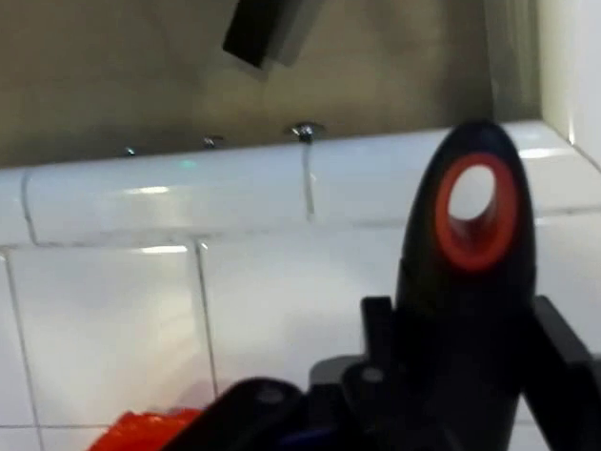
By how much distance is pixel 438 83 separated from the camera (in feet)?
4.115

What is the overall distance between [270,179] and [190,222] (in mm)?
49

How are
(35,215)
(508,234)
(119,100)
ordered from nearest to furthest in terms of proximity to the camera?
(508,234)
(35,215)
(119,100)

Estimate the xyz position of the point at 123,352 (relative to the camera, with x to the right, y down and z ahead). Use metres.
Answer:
(-0.098, 0.070, 0.388)

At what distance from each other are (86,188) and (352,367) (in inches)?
11.02

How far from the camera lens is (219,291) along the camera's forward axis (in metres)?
0.368

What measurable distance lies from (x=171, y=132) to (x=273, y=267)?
3.475ft

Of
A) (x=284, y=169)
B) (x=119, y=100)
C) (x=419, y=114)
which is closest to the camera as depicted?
(x=284, y=169)

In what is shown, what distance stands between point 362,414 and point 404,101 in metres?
1.202

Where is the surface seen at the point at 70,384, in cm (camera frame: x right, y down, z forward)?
(-13.1, 9.1, 40.0)

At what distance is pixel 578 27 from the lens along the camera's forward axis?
304 millimetres

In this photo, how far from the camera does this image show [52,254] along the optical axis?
1.270 ft

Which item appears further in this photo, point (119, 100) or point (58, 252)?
point (119, 100)

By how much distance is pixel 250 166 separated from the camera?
0.353m

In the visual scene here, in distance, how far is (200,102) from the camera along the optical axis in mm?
1353

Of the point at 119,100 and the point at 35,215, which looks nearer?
the point at 35,215

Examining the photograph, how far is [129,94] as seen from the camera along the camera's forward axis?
1.380 meters

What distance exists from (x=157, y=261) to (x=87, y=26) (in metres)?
1.129

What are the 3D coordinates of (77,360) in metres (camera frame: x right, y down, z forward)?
(-0.125, 0.076, 0.396)

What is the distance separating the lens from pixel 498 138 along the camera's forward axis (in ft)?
0.477

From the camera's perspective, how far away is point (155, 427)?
0.338 meters

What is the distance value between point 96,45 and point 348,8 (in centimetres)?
48.9

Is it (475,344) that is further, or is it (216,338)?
(216,338)
